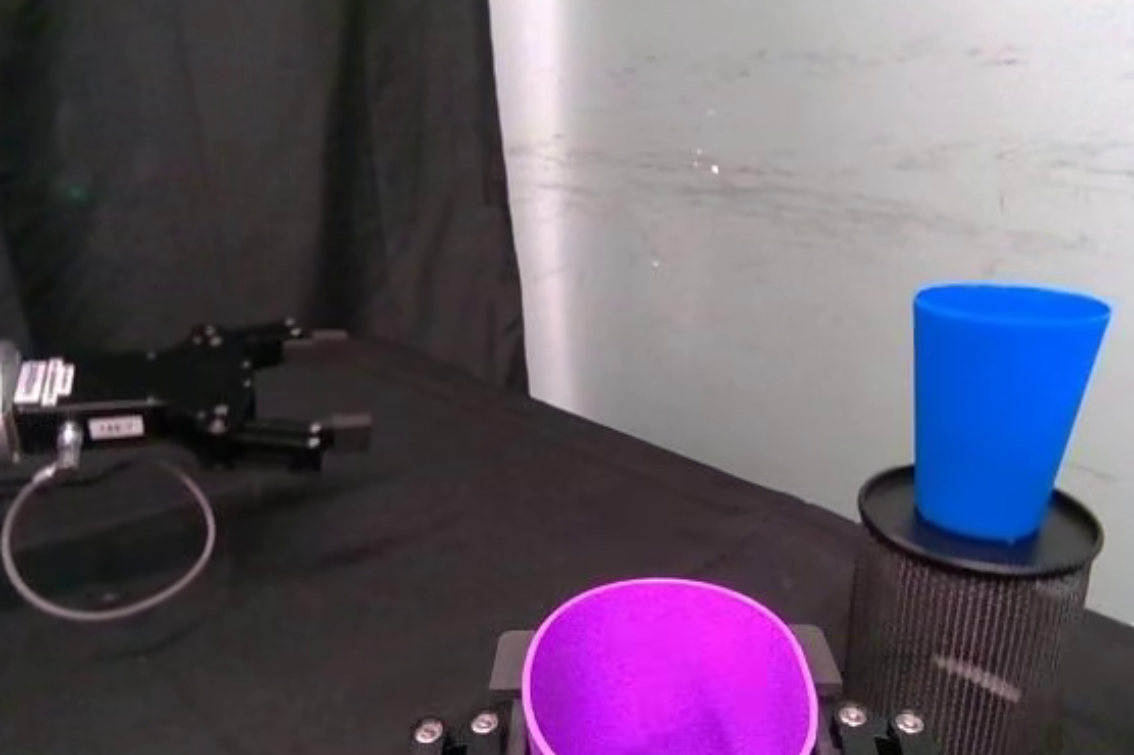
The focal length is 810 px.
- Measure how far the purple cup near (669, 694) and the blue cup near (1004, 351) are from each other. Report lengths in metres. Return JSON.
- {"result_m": 0.163}
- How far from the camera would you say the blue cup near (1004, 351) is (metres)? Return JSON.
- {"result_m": 0.255}
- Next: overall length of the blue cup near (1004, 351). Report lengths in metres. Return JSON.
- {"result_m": 0.096}
